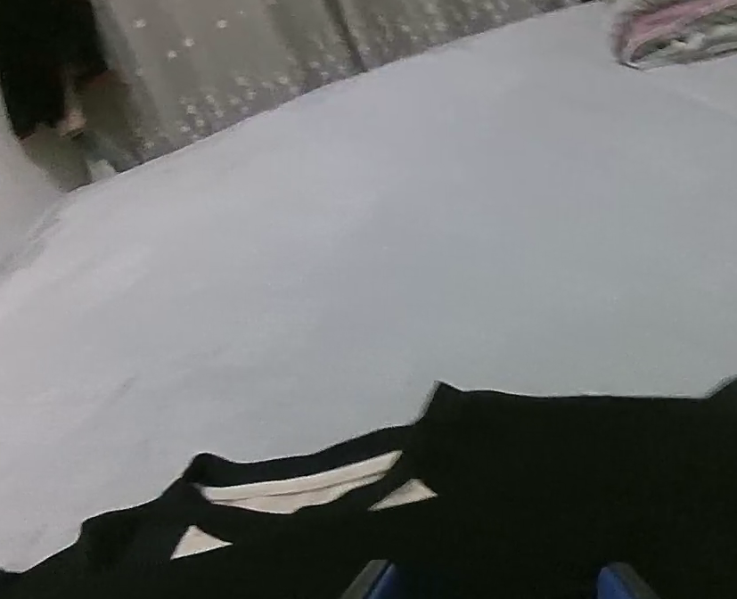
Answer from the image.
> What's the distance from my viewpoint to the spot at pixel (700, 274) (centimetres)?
34.3 cm.
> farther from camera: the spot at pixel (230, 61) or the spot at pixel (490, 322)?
The spot at pixel (230, 61).
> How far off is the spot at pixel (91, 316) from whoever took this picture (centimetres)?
77.7 cm.
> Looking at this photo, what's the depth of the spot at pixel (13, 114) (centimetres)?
247.6 cm.
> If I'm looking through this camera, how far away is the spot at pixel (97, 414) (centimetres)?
53.6 cm.
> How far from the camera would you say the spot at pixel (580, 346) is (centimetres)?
33.6 cm.
